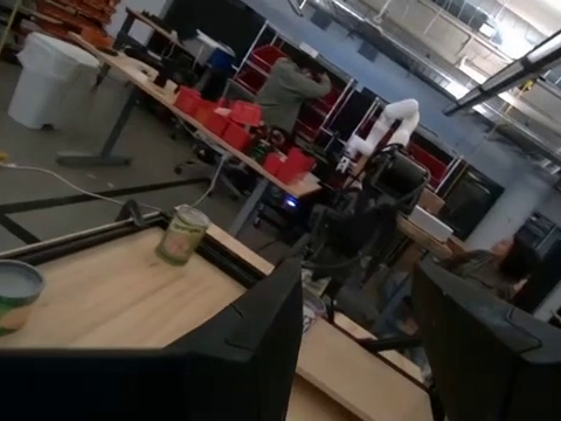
In a mirror-image copy of this photo, is the green-labelled can at (7, 282) to the right or left of the fruit can at (184, 233)? Answer in JSON. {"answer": "right"}
A crop window is centered on the fruit can at (184, 233). To re-center it on the green-labelled can at (7, 282), which way should it slide, left or right? Answer in JSON. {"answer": "left"}
